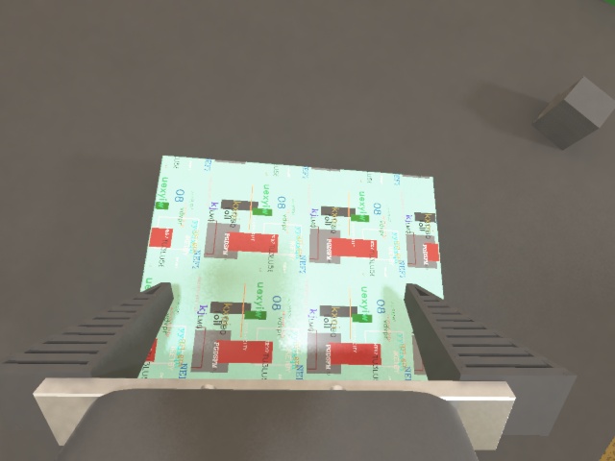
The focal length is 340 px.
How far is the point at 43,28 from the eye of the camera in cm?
24.2

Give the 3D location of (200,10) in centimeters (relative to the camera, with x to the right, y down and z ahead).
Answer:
(-8.3, -17.1, 26.3)

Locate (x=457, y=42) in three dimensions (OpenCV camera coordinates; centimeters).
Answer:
(12.7, -15.8, 28.6)

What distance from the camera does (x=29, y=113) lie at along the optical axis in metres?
0.222

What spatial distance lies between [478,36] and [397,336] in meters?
0.267

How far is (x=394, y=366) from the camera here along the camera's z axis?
0.175 metres

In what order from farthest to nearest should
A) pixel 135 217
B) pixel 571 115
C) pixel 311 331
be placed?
pixel 571 115 > pixel 135 217 > pixel 311 331

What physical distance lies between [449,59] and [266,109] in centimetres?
16.0

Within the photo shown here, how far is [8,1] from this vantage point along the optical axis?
9.62 inches

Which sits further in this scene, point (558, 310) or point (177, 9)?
point (177, 9)

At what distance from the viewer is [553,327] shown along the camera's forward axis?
0.225 meters

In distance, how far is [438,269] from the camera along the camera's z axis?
193 millimetres

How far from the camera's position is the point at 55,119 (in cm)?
22.3

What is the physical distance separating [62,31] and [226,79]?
0.394 feet

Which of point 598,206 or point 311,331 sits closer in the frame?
point 311,331

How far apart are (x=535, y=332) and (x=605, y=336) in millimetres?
51

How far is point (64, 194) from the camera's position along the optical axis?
21.0 cm
